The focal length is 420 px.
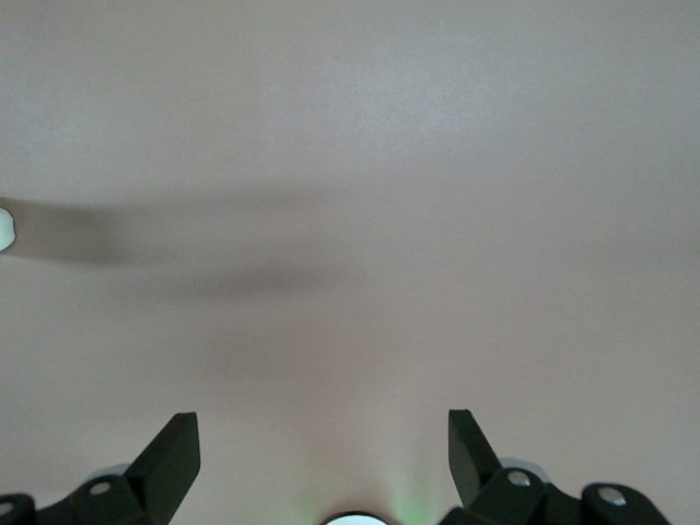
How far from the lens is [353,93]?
1.674 ft

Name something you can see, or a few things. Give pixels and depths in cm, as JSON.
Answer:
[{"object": "can", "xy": [4, 228], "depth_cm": 53.0}]

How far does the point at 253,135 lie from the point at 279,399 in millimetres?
378

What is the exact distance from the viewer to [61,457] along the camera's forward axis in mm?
649

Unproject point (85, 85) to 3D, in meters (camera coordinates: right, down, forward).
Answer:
(-0.318, -0.212, 0.499)

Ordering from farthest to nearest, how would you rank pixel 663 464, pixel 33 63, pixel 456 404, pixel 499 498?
pixel 663 464, pixel 456 404, pixel 33 63, pixel 499 498

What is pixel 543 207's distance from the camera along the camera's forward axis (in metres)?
0.557

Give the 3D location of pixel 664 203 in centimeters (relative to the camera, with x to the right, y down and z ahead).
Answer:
(41.7, -8.1, 56.0)

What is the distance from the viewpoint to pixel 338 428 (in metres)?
0.648

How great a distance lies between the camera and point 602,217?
56.3 centimetres

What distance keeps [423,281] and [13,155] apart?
544 millimetres

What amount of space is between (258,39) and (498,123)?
30.5cm

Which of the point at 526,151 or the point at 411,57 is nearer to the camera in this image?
the point at 411,57

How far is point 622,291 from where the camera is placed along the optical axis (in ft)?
1.952

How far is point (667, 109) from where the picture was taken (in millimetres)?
525

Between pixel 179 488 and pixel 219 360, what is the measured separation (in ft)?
1.650

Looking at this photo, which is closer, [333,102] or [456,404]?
[333,102]

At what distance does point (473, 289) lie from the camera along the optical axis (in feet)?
1.929
